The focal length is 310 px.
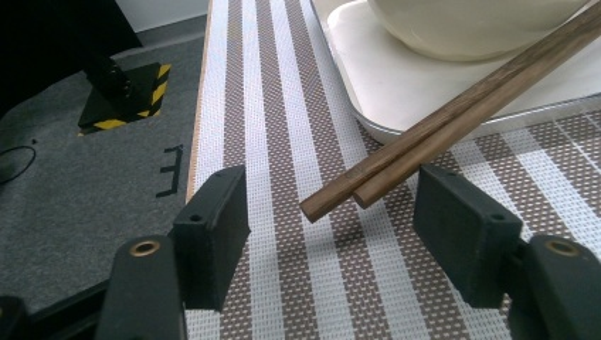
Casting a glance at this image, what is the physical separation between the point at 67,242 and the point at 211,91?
3.206 feet

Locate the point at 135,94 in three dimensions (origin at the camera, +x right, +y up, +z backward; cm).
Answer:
(-66.4, 30.4, -122.6)

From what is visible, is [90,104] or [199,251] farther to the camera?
[90,104]

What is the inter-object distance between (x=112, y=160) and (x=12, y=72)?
63.4cm

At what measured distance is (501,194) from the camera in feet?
0.38

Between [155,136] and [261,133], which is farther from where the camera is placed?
[155,136]

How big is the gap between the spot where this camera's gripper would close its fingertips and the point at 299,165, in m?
0.03

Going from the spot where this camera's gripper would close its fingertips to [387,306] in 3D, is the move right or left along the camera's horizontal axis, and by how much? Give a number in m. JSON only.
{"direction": "right", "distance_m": 0.019}

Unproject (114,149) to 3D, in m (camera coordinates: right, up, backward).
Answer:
(-0.664, 0.073, -1.086)

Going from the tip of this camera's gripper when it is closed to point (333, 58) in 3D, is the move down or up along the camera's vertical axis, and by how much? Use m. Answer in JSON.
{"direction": "up", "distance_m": 0.063}

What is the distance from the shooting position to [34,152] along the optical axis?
1.16m

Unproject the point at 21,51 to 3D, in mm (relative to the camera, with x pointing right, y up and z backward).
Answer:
(-1061, 451, -1163)

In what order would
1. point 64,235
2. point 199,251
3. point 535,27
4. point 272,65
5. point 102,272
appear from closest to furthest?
point 199,251, point 535,27, point 272,65, point 102,272, point 64,235

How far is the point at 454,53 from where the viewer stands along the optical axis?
145mm

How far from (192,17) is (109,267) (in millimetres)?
1256

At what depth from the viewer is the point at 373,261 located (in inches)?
4.34

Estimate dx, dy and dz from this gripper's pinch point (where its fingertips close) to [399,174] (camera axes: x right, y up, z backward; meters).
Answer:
(0.020, 0.006, 0.021)

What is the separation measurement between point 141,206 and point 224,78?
33.88 inches

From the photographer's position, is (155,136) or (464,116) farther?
(155,136)

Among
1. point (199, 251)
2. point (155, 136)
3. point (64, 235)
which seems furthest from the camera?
point (155, 136)

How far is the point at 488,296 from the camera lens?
6.8 centimetres

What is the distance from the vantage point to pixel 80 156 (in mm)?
1097

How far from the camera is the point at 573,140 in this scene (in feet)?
0.41

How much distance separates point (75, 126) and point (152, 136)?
384 mm

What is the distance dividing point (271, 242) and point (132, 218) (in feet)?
3.01

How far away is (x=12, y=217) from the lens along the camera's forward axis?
0.99 m

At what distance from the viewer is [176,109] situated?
1.15 m
